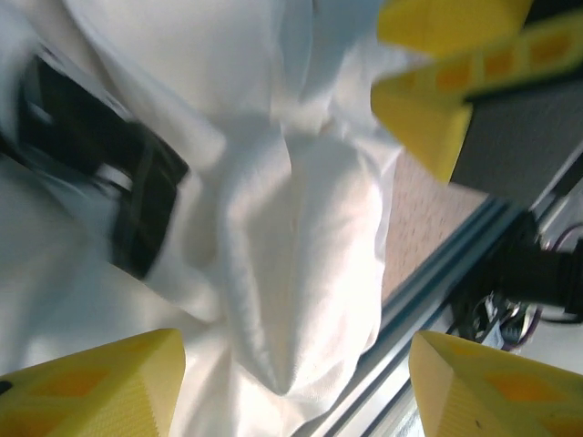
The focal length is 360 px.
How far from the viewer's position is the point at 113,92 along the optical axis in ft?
0.447

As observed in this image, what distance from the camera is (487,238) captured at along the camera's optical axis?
0.388m

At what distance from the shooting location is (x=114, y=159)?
4.53 inches

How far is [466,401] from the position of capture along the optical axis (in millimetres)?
65

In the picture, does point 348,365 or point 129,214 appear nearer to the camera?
point 129,214

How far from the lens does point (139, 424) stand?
0.070 meters

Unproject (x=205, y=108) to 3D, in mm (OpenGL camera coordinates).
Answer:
(-41, 52, -168)

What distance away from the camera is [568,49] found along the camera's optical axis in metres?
0.090

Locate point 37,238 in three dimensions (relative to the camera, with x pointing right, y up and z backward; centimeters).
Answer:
(-10.2, -0.8, -14.1)

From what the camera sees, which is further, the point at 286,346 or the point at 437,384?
the point at 286,346

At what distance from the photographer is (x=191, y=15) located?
0.153 metres

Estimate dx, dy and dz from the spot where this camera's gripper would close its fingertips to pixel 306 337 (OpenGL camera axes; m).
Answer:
(0.004, -0.010, -0.037)

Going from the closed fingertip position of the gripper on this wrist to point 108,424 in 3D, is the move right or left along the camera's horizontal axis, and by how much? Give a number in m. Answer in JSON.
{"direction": "left", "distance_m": 0.032}

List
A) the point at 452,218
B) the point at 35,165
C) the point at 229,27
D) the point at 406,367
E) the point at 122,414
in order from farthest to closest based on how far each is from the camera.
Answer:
the point at 452,218 → the point at 406,367 → the point at 229,27 → the point at 35,165 → the point at 122,414

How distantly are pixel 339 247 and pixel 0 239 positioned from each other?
0.429 feet

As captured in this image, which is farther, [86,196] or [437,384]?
[86,196]

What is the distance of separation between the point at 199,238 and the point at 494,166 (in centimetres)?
11.2

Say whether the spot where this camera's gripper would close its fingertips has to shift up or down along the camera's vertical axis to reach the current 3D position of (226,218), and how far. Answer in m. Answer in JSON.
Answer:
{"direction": "up", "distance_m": 0.034}

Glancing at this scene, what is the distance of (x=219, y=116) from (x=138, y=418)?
135mm

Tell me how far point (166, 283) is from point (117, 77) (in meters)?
0.080

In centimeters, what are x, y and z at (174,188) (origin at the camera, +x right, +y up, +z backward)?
(-4.4, 1.1, -13.2)

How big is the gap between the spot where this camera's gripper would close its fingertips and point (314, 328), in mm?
40

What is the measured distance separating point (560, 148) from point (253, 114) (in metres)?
0.127

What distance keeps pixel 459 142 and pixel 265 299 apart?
0.086 meters

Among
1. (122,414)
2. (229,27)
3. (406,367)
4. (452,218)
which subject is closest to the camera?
(122,414)

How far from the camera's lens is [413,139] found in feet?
0.392

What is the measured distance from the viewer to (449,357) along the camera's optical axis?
7.4 centimetres
